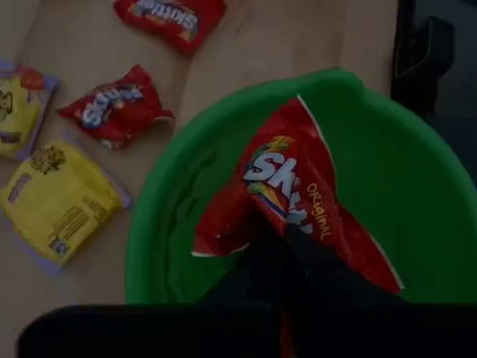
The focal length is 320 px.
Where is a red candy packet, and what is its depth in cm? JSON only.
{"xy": [118, 109], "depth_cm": 24.7}
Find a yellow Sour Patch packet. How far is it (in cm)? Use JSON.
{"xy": [59, 198], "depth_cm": 23.4}
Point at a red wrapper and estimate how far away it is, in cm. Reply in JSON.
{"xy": [282, 184], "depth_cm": 10.5}
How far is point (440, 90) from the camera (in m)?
0.308
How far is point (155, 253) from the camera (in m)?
0.135
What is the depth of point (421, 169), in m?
0.165
